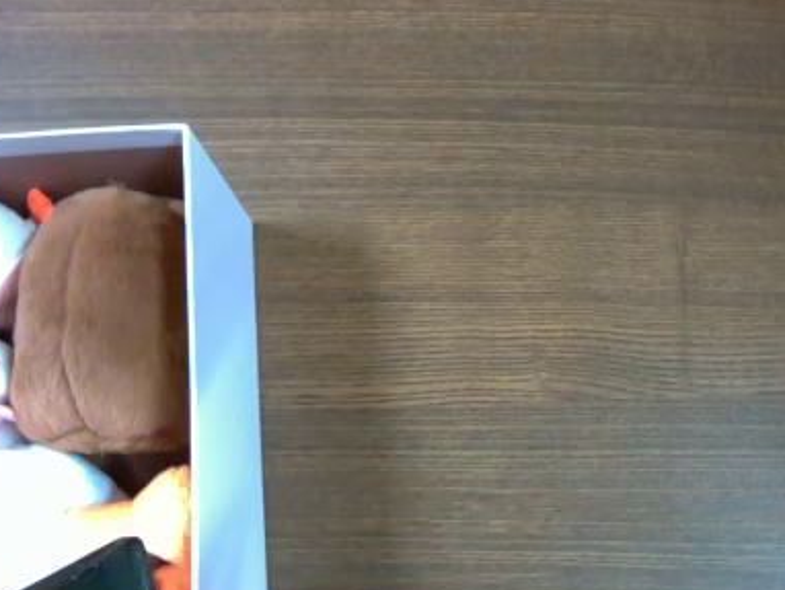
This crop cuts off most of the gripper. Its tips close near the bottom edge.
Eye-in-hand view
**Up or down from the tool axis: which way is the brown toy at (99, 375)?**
down

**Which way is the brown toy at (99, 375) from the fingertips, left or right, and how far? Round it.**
0.14 meters left

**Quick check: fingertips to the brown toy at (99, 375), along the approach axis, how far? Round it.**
0.13 meters

